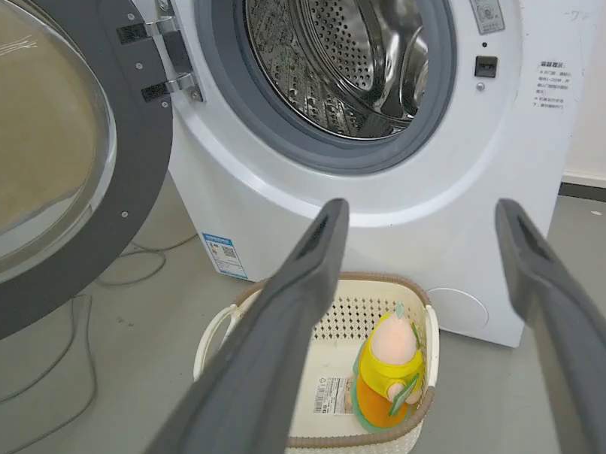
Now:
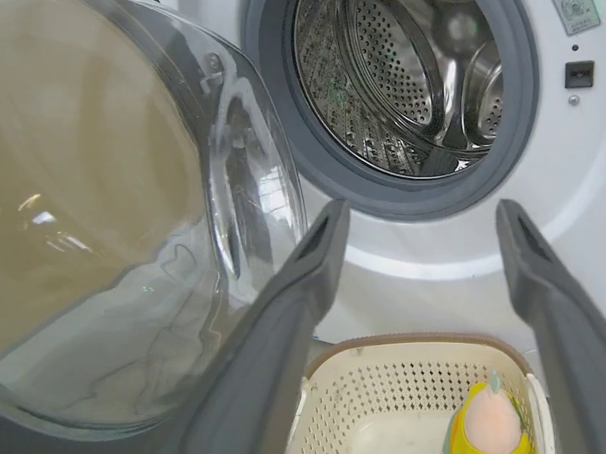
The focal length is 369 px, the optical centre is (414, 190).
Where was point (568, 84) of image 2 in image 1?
[477, 73]
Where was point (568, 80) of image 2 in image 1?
[477, 69]
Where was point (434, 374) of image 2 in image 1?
[352, 308]
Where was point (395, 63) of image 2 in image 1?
[343, 27]
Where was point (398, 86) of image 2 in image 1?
[344, 49]
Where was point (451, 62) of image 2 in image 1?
[395, 34]
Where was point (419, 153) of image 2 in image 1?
[358, 117]
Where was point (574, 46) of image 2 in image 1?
[484, 43]
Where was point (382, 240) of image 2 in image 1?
[313, 190]
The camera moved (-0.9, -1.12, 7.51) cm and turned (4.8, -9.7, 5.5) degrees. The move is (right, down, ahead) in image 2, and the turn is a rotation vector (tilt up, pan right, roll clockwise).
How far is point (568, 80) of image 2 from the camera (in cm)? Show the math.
In image 1: (477, 69)
Lens distortion: small
Corrected for the turn = (477, 69) rotated by (-4.8, 9.7, -5.5) degrees = (530, 90)
Parallax in x = 530 - 568 = -38 px
Pixels from centre = 530 - 414 = 116 px
Depth = (focal length × move right - pixels from centre × move ahead) / parallax = (369 × (-0.9) - 116 × 7.51) / (-38) = (-332.1 - 871.16) / (-38) = -1203.26 / (-38) = 31.7 cm
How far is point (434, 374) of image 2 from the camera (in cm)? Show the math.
In image 1: (352, 308)
Lens distortion: small
Corrected for the turn = (352, 308) rotated by (-4.8, 9.7, -5.5) degrees = (427, 344)
Parallax in y = 344 - 374 = -30 px
Pixels from centre = 344 - 190 = 154 px
Depth = (focal length × move down - pixels from centre × move ahead) / parallax = (369 × (-1.12) - 154 × 7.51) / (-30) = (-413.28 - 1156.54) / (-30) = -1569.82 / (-30) = 52.3 cm
